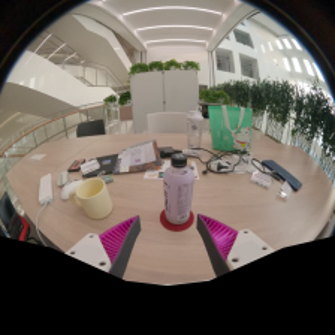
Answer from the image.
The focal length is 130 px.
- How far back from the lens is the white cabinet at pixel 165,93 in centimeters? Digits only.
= 261.4
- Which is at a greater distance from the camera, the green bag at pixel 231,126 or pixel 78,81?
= pixel 78,81
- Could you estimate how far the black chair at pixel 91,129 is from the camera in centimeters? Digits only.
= 143.3
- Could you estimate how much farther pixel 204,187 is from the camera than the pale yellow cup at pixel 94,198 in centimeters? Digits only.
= 15.8
